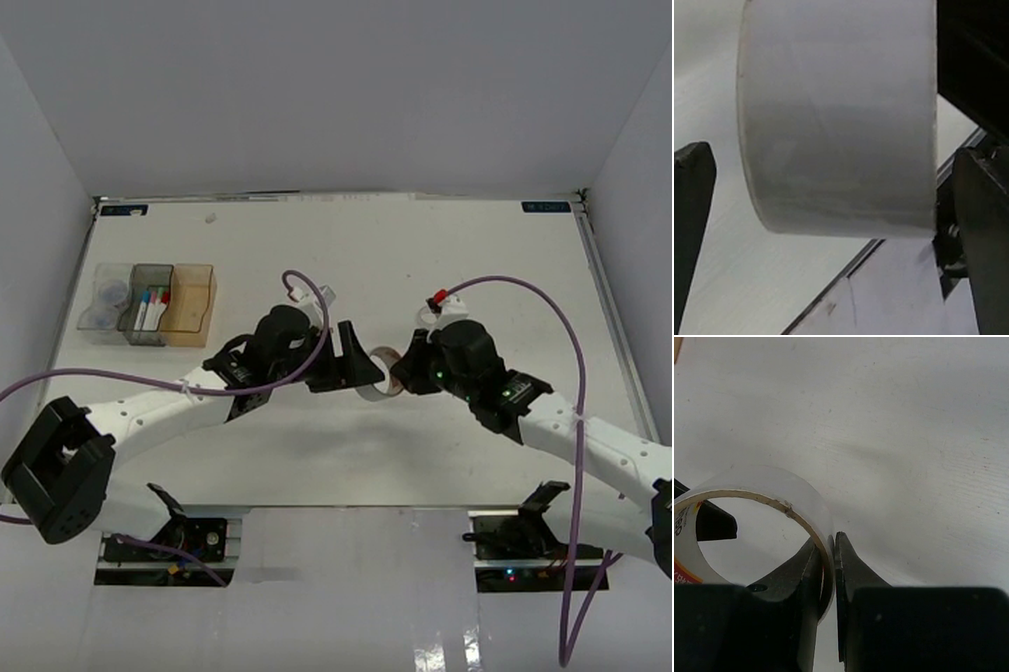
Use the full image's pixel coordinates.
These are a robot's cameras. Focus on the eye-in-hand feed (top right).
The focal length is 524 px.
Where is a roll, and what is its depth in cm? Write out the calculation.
Pixel: (840, 87)
Edge pixels: (737, 90), (936, 90)
Apparent span = 936 - 737 = 199 px
Physical span ≈ 4.7 cm
Distance = focal length * physical span / apparent span = 524 * 4.7 / 199 = 12.4 cm
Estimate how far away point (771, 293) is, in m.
0.309
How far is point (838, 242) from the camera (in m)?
0.348
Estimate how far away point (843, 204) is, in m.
0.127
